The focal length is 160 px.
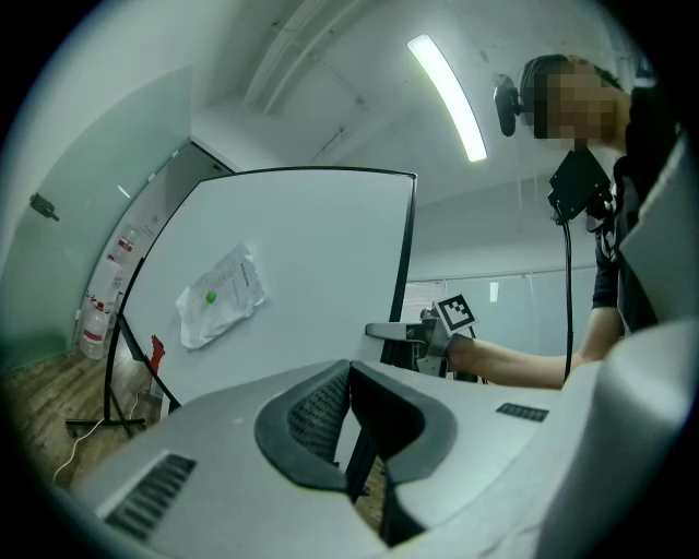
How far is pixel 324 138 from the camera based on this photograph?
1918 mm

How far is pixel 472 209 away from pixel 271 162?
2.868 meters

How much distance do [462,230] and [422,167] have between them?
3.569 ft

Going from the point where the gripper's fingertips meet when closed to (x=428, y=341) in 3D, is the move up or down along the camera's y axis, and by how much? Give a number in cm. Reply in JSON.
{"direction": "down", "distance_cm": 5.4}

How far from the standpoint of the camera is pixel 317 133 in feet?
6.131

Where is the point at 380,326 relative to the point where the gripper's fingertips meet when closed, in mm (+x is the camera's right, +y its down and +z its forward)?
(47, 36, 178)

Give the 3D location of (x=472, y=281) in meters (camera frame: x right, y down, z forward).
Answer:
(1.573, 0.046, 1.843)

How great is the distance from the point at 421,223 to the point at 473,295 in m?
1.488

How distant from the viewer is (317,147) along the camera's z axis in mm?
2007

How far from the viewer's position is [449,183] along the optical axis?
6.716 feet

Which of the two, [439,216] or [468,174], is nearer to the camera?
[468,174]

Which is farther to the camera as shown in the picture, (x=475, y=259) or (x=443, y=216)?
(x=443, y=216)

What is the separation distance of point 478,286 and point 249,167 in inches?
120.25

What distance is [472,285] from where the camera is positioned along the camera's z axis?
1827 millimetres

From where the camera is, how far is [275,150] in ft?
5.440

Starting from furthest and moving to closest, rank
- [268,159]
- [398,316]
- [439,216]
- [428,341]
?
[439,216]
[268,159]
[398,316]
[428,341]

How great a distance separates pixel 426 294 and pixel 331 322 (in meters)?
2.181

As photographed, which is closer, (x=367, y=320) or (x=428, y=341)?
(x=428, y=341)

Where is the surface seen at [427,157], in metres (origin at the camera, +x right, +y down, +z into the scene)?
(1.034, -1.606, 1.800)

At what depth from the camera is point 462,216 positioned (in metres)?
2.160

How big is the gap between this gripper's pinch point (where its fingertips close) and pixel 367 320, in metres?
0.217

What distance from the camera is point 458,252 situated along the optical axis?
2.084 m

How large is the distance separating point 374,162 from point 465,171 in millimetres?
1306

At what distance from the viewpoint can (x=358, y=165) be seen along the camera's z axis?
7.223 ft

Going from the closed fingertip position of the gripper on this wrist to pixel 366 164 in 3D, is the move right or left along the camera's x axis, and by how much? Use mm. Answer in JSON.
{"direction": "right", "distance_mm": 232}

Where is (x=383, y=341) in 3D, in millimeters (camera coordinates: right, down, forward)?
(66, 124, 306)

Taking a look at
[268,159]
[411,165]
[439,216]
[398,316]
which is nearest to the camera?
[398,316]
